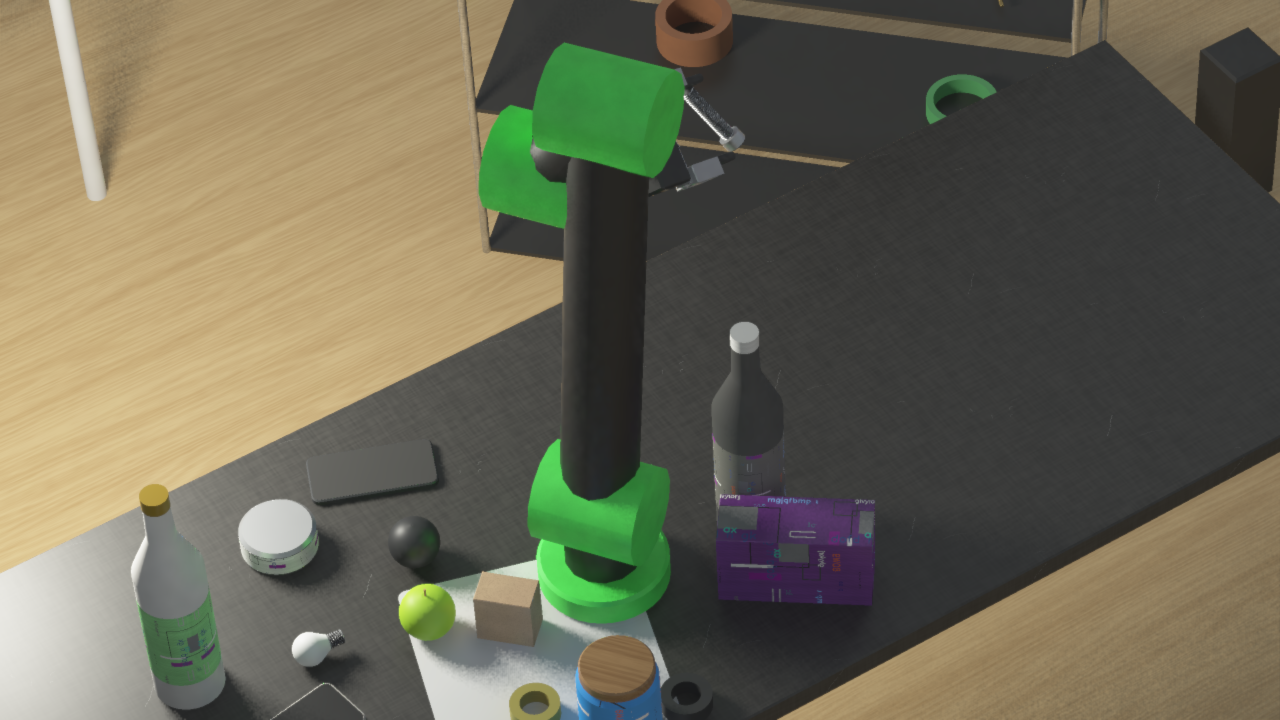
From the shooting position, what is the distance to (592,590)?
4.554 meters

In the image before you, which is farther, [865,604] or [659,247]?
[659,247]

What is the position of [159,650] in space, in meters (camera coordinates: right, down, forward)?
(-0.500, 0.302, 4.448)

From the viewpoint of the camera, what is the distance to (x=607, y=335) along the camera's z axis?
4.341 m

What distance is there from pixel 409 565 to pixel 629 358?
1.320 ft

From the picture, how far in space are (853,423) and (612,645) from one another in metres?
0.495

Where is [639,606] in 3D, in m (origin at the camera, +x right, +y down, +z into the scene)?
(-0.001, 0.263, 4.559)

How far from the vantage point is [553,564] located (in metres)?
4.581

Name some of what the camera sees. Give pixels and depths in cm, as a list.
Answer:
- ball (414, 542): 459.2 cm
- box (508, 609): 451.1 cm

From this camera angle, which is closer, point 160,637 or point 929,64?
point 160,637

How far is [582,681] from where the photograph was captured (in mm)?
4367

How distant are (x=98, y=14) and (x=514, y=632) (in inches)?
78.02

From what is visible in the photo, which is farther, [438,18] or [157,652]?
[438,18]

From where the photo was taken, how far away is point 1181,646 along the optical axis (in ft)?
17.522

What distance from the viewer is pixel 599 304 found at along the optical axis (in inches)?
169.97

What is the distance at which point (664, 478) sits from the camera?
4523 millimetres

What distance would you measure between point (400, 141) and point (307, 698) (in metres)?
1.655

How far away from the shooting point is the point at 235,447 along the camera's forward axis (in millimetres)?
5640
